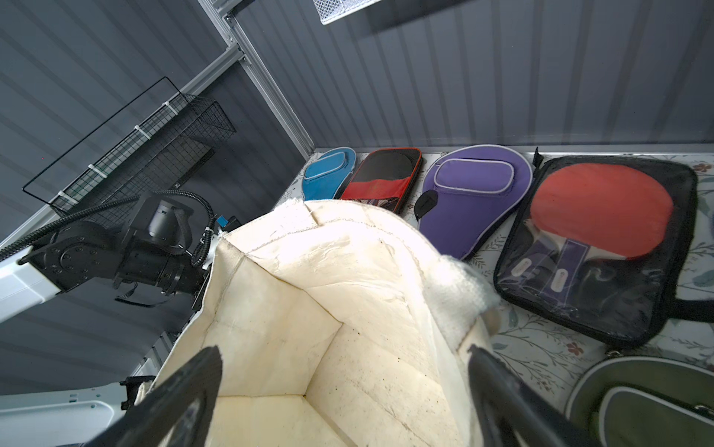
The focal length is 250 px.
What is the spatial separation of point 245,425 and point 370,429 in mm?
161

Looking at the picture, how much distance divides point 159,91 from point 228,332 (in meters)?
0.64

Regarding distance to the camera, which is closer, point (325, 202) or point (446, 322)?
point (446, 322)

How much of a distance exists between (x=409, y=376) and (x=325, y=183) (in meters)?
0.50

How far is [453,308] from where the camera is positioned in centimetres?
13.1

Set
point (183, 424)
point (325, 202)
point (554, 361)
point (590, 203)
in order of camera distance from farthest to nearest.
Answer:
point (590, 203)
point (554, 361)
point (325, 202)
point (183, 424)

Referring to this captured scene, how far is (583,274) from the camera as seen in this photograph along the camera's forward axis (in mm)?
330

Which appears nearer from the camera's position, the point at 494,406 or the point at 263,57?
the point at 494,406

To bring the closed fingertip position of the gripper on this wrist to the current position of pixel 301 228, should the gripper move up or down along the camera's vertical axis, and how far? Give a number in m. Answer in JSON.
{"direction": "up", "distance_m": 0.043}

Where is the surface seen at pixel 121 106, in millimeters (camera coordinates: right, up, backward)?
(-528, 247, -584)

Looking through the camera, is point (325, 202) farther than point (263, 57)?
No

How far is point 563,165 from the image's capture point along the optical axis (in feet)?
1.40

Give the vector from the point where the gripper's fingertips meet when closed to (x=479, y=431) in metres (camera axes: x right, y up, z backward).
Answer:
(0.053, -0.030, -0.006)

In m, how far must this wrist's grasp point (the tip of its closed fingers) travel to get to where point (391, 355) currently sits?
0.32

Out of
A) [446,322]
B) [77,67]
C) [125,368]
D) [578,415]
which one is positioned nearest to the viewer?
[446,322]

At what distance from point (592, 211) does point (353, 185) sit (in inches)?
18.06

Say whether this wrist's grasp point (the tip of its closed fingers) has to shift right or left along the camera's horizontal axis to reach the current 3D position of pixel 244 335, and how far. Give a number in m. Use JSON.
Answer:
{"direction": "left", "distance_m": 0.125}

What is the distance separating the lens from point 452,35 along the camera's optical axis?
1.464ft

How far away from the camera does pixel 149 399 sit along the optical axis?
68 mm

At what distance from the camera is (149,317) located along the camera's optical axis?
2.269ft

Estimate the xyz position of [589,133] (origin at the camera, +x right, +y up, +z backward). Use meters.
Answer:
(0.438, 0.146, -0.450)

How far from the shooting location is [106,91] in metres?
0.56

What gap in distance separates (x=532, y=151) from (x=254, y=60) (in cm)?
78.5

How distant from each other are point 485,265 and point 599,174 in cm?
21.5

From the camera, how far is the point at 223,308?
0.28 metres

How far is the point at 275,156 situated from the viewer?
2.974 ft

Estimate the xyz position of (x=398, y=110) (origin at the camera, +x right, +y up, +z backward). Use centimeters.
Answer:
(13.2, 26.0, -63.7)
